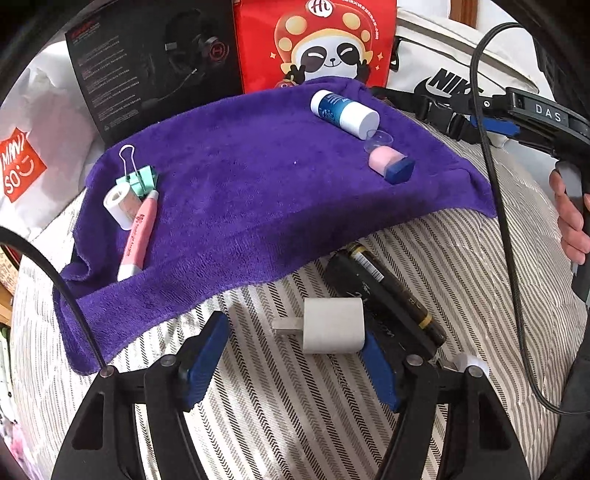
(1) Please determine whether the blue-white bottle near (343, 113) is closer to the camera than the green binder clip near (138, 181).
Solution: no
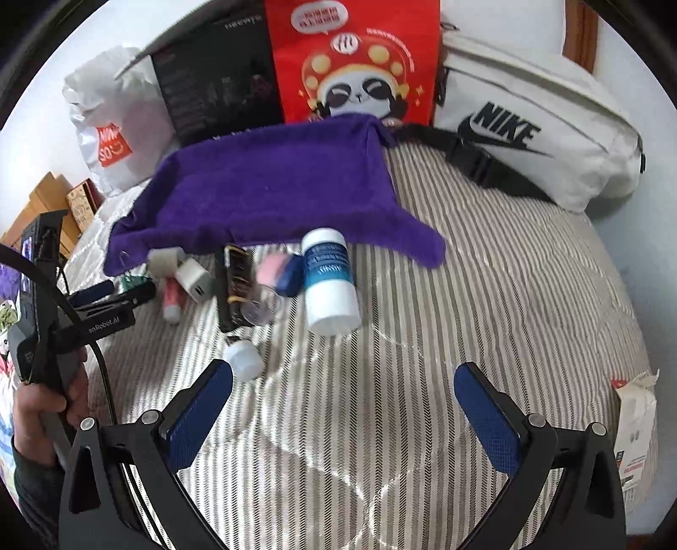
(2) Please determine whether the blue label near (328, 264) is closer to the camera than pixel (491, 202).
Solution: yes
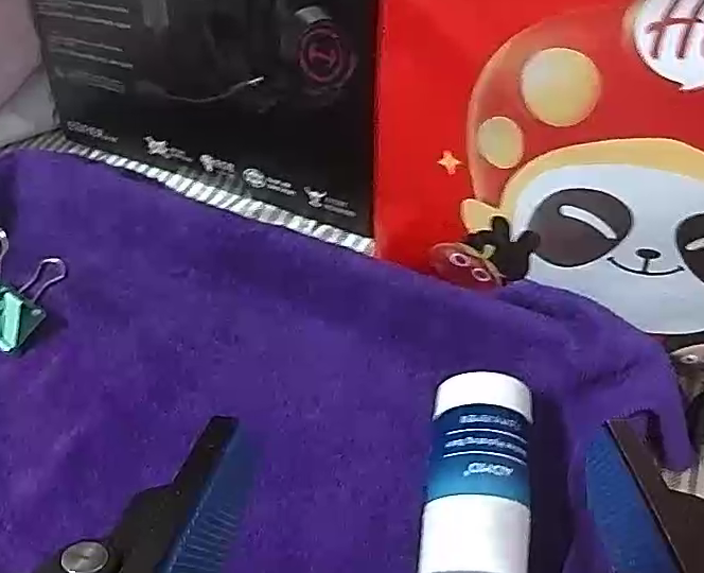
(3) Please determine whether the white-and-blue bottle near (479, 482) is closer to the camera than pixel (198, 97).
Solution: yes
